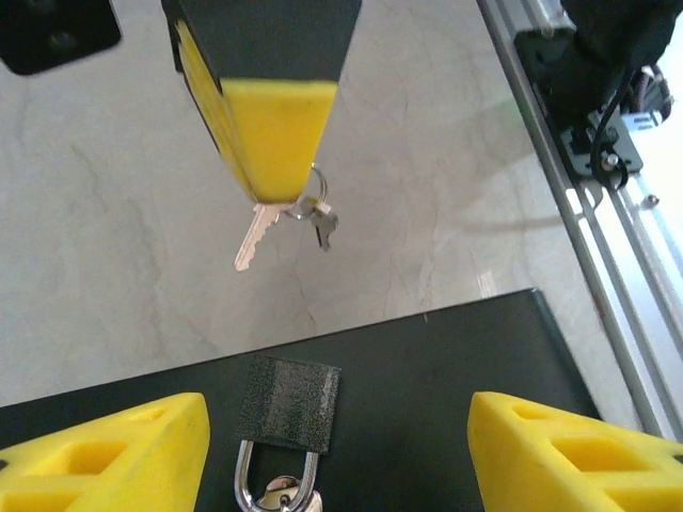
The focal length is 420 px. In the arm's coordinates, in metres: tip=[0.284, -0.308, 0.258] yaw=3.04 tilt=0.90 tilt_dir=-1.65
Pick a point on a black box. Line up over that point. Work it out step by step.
Black box: at (448, 385)
Spot straight below the gripper: (343, 431)
Offset right in the picture: about 0.039 m
Offset up in the picture: about 0.015 m
Picture right, in the arm's axes = (cos(yaw), sin(yaw)) = (cos(3.04), sin(3.04)) = (-0.995, 0.101)
Picture up, in the arm's axes = (-sin(yaw), cos(yaw)) = (-0.101, -0.995)
Move = offset right * picture right + offset up * picture up = 0.039 * (-0.995, 0.101) + 0.015 * (-0.101, -0.995) = (-0.040, -0.011) m
Target = tip + move = (0.284, -0.308) + (-0.040, -0.011) = (0.244, -0.319) m
Distance to move = sqrt((-0.040)^2 + (-0.011)^2) = 0.041 m
Lined up before the move (within 0.02 m)? 0.041 >= 0.02, so no
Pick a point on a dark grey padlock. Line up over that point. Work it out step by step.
Dark grey padlock: at (286, 401)
Spot straight below the gripper: (343, 431)
Offset right in the picture: about -0.019 m
Offset up in the picture: about 0.009 m
Picture right, in the arm's axes = (cos(yaw), sin(yaw)) = (cos(3.04), sin(3.04)) = (-0.995, 0.101)
Picture up, in the arm's axes = (-sin(yaw), cos(yaw)) = (-0.101, -0.995)
Move = offset right * picture right + offset up * picture up = -0.019 * (-0.995, 0.101) + 0.009 * (-0.101, -0.995) = (0.018, -0.011) m
Target = tip + move = (0.284, -0.308) + (0.018, -0.011) = (0.302, -0.319) m
Distance to move = sqrt(0.018^2 + (-0.011)^2) = 0.021 m
Lined up before the move (within 0.02 m)? 0.021 >= 0.02, so no
